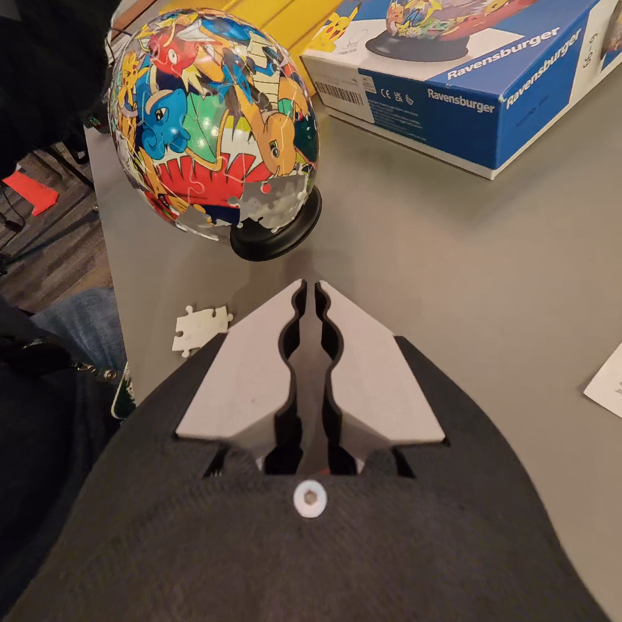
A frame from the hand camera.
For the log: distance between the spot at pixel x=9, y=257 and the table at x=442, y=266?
Approximately 361.8 centimeters.
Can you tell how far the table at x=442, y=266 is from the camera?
Roughly 16.6 centimeters.
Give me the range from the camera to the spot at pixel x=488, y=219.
16.7 centimeters or so.
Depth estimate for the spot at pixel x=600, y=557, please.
Maybe 9.7 centimeters.
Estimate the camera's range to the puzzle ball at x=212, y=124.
Its depth is about 13.0 centimeters.
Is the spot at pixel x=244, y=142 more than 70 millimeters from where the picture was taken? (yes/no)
yes
